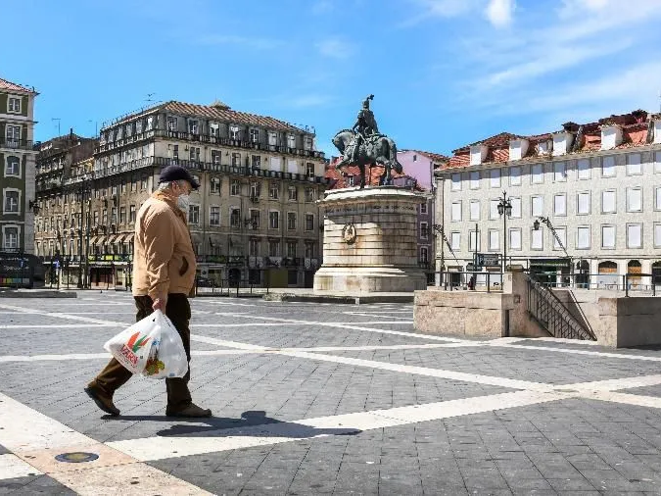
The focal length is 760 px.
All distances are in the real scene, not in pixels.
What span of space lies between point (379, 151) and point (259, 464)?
36769mm

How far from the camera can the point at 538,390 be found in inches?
325

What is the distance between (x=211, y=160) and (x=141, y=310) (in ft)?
230

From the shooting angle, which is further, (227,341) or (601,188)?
(601,188)

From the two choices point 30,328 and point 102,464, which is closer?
point 102,464

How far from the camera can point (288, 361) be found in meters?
10.4

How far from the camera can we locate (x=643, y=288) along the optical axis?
1807 cm

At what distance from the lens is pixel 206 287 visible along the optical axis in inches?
2031

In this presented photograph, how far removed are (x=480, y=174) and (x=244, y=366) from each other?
195ft

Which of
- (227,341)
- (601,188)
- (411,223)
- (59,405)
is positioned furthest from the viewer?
(601,188)

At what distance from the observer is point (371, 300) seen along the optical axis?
32668 millimetres

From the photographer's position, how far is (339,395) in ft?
25.0

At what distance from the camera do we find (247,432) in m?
5.79

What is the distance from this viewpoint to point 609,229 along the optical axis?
193 ft

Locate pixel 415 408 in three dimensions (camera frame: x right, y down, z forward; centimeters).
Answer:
(77, 146, 698)

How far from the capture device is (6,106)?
64359 millimetres

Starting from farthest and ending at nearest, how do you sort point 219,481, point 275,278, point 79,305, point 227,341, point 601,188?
point 275,278, point 601,188, point 79,305, point 227,341, point 219,481

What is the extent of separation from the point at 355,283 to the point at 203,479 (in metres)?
35.0

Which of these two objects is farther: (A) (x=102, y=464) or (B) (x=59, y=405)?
(B) (x=59, y=405)

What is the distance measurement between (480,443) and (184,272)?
8.77 feet

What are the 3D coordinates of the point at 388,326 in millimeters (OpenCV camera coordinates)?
(1354, 1854, 18013)

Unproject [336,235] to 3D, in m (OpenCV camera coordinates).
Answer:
(0.32, -0.67, 42.08)

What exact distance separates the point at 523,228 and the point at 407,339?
51.2 m
